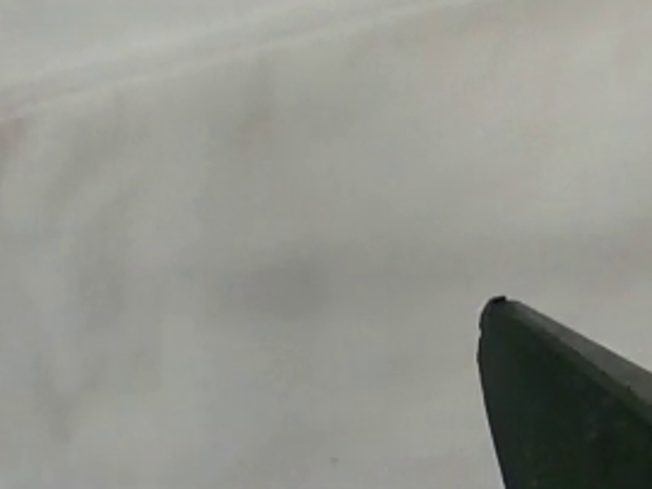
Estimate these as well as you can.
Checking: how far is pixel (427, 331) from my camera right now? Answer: 240mm
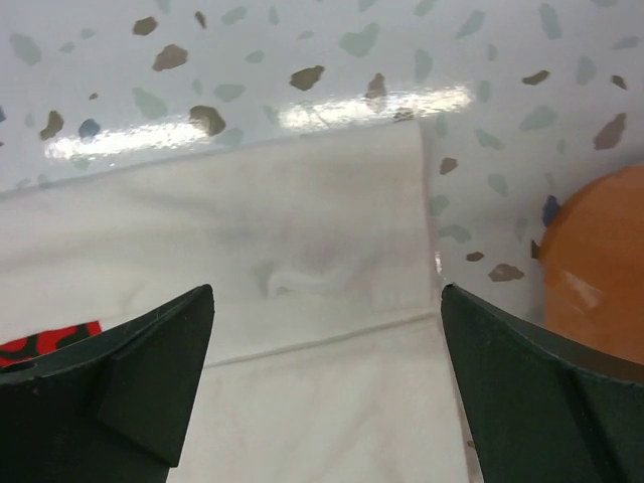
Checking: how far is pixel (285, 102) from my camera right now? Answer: 222mm
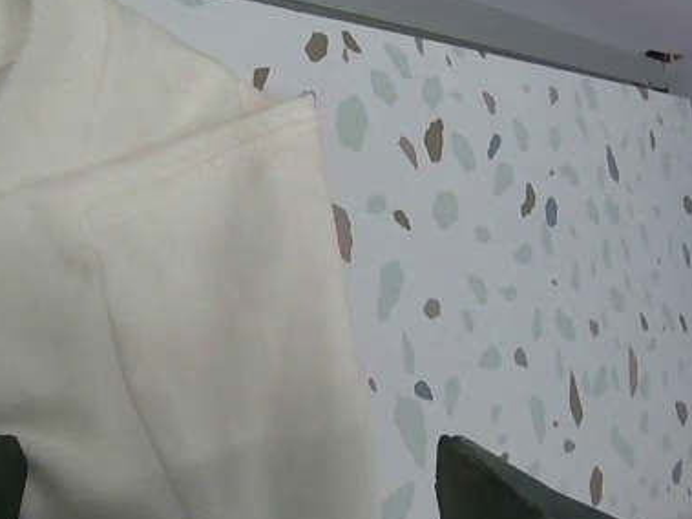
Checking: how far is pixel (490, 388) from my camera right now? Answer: 293mm
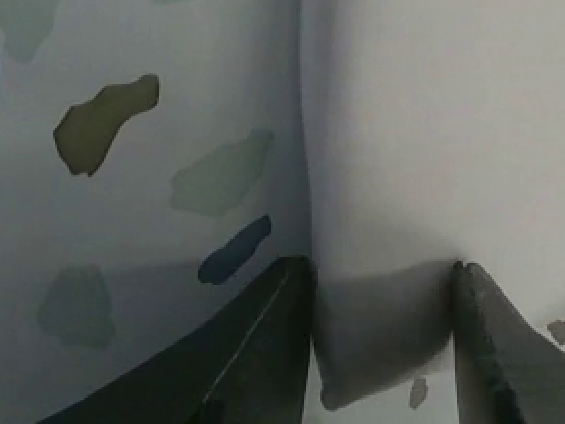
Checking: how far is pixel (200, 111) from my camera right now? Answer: 137mm
